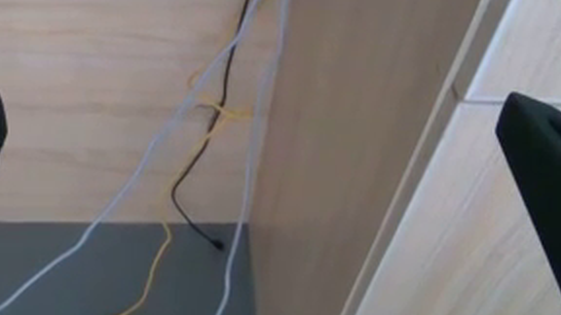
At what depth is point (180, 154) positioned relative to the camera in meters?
1.18

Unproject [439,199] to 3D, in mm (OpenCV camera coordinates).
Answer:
(110, 29, 471)

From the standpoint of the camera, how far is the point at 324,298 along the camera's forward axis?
2.386 feet

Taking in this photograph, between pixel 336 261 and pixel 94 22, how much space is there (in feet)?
1.74

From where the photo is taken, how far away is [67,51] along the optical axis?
3.229 ft

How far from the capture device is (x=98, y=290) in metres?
1.22

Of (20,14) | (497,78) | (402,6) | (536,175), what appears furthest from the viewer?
(20,14)

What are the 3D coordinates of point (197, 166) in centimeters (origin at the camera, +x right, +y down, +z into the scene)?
(-15.5, 1.7, 120.5)

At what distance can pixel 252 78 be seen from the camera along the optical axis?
1053 millimetres

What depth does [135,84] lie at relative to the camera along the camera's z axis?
3.440 feet

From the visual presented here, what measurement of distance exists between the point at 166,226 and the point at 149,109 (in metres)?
0.31

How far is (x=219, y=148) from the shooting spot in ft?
3.85

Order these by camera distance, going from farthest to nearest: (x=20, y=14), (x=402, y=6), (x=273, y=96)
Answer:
(x=273, y=96)
(x=20, y=14)
(x=402, y=6)

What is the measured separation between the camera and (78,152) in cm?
115.3

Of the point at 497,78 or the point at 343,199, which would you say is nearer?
the point at 497,78

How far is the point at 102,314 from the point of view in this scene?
119.1 cm

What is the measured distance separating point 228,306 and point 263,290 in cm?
12.6

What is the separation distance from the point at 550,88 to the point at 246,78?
700 mm

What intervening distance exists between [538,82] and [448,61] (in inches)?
2.16

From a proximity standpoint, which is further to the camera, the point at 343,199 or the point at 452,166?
the point at 343,199

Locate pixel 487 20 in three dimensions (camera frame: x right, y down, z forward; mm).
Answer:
(113, -76, 370)

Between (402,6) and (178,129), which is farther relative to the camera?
(178,129)

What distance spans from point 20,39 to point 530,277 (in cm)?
77.4
